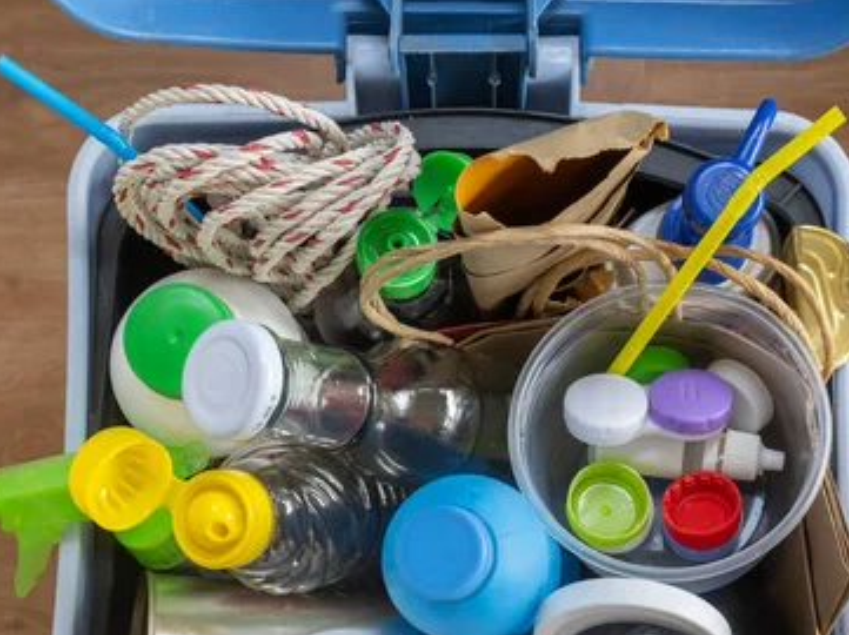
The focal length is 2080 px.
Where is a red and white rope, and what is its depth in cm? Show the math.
Location: (264, 191)
Opposite edges: (114, 189), (403, 186)
Size in the image = sqrt((403 - 114)^2 + (189 - 186)^2) = 289 px
Physical size ≈ 13.1 cm
Distance from the camera = focal length * physical size / size in the image = 2080 * 13.1 / 289 = 94.3 cm
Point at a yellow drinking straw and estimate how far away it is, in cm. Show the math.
Location: (720, 234)
Opposite edges: (607, 370), (829, 109)
Size in the image = sqrt((829 - 607)^2 + (370 - 109)^2) = 343 px
Physical size ≈ 14.2 cm
Distance from the camera = focal length * physical size / size in the image = 2080 * 14.2 / 343 = 86.1 cm
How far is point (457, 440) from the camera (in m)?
0.996
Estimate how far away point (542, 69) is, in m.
1.011
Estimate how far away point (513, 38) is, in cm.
99.5
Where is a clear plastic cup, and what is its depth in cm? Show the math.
Location: (702, 349)
Opposite edges: (511, 408), (831, 440)
Size in the image = sqrt((831 - 511)^2 + (440 - 408)^2) = 322 px
Physical size ≈ 14.7 cm
Distance from the camera = focal length * physical size / size in the image = 2080 * 14.7 / 322 = 95.0 cm
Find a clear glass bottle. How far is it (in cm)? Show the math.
Location: (342, 400)
Opposite edges: (186, 372), (504, 429)
Size in the image = sqrt((504 - 186)^2 + (429 - 372)^2) = 323 px
Physical size ≈ 14.8 cm
Distance from the camera = focal length * physical size / size in the image = 2080 * 14.8 / 323 = 95.3 cm
